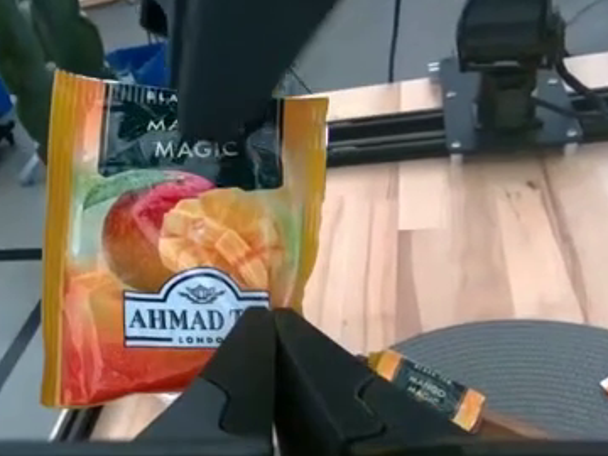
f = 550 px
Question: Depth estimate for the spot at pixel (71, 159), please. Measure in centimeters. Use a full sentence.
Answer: The range from the camera to the spot at pixel (71, 159) is 10.5 centimetres.

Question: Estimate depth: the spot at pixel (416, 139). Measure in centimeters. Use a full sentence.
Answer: The estimated depth of the spot at pixel (416, 139) from the camera is 64.8 centimetres.

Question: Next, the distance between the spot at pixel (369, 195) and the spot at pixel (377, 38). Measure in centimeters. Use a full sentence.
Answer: As the crow flies, the spot at pixel (369, 195) to the spot at pixel (377, 38) is 248.4 centimetres.

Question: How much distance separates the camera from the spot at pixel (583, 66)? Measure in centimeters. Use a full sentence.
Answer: The camera's distance to the spot at pixel (583, 66) comes out to 71.1 centimetres.

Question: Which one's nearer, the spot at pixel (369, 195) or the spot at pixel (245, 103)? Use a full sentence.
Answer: Between the spot at pixel (369, 195) and the spot at pixel (245, 103), the one that comes first in depth is the spot at pixel (245, 103).

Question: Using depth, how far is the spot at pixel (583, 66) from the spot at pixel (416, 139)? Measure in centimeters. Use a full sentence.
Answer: Measured in 3D, the distance from the spot at pixel (583, 66) to the spot at pixel (416, 139) is 23.4 centimetres.

